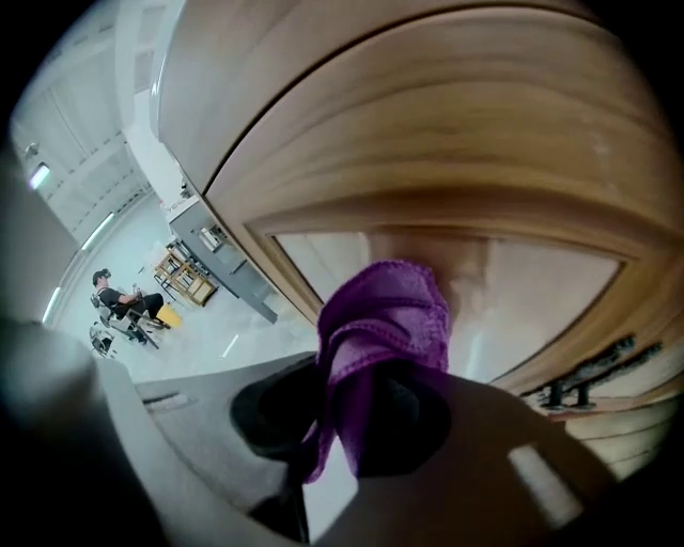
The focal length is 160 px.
Q1. The spot at pixel [275, 348] and the spot at pixel [232, 331]: which is further from the camera? Tell me briefly.
A1. the spot at pixel [232, 331]

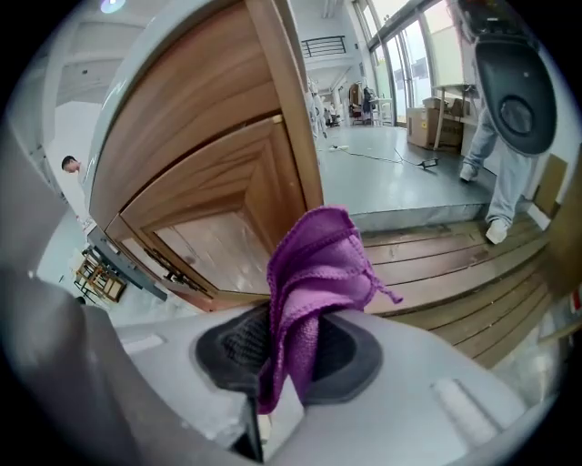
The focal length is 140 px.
Q2. The spot at pixel [289, 323] and the spot at pixel [310, 248]: which is further from the camera? Tell me briefly.
A2. the spot at pixel [310, 248]

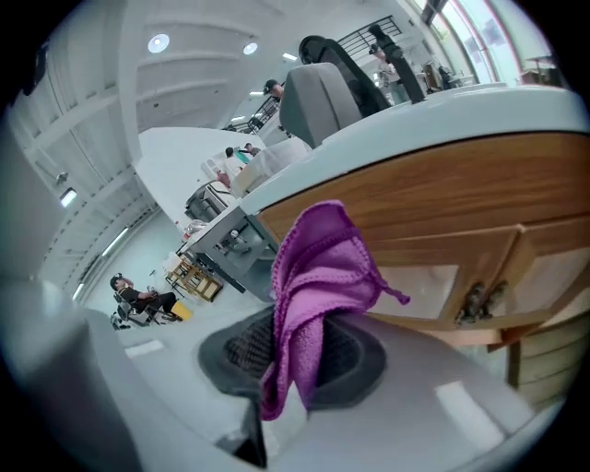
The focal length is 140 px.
Q3. The spot at pixel [305, 121] and the spot at pixel [188, 311]: which is further from the camera? Tell me briefly.
A3. the spot at pixel [188, 311]

